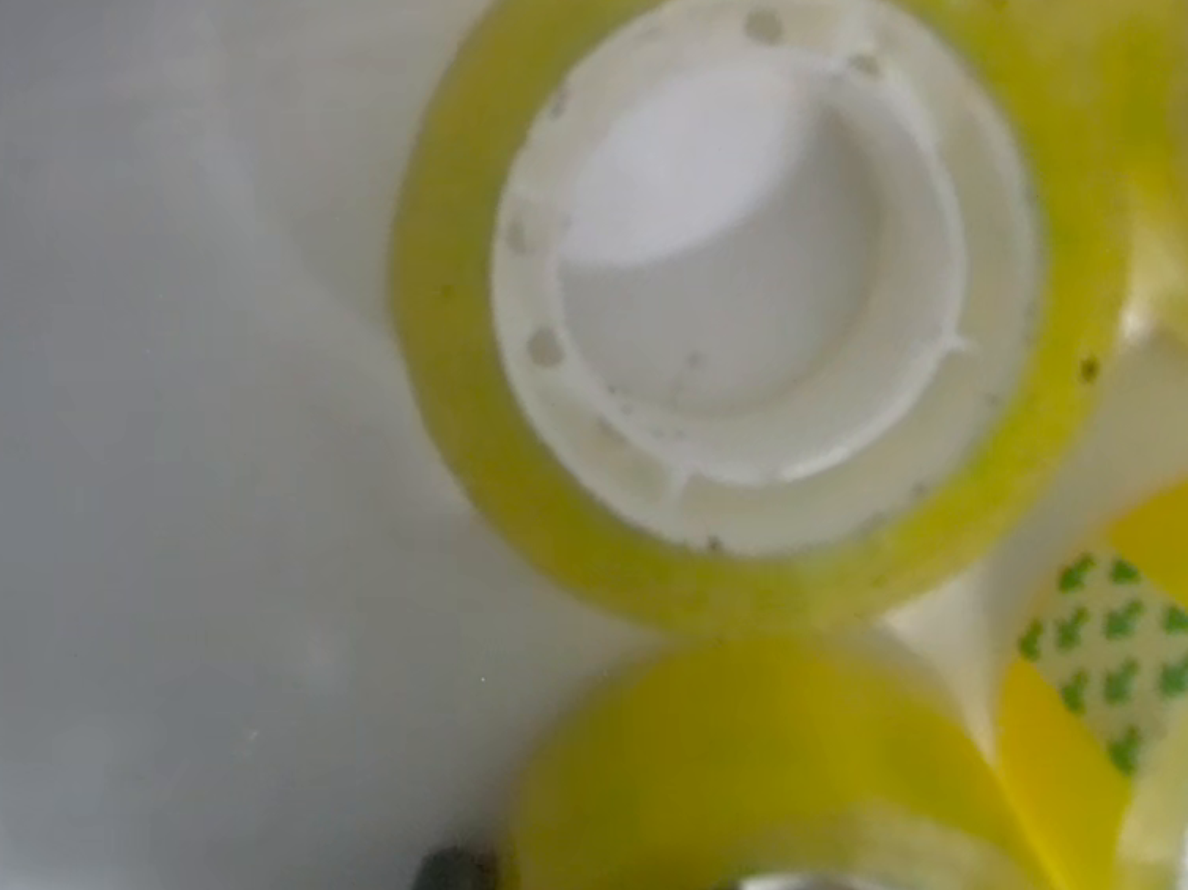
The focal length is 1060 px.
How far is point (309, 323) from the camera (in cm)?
8.3
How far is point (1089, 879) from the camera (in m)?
0.080
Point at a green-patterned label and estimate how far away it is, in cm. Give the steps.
Location: (1119, 648)
Opposite edges: (1044, 595), (1171, 706)
Span in the image = sqrt((1171 - 1044)^2 + (706 - 595)^2) = 169 px
True span: about 1.3 cm
Distance from the camera = focal length * true span / span in the image = 1060 * 1.3 / 169 = 8.2 cm
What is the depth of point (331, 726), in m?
0.092
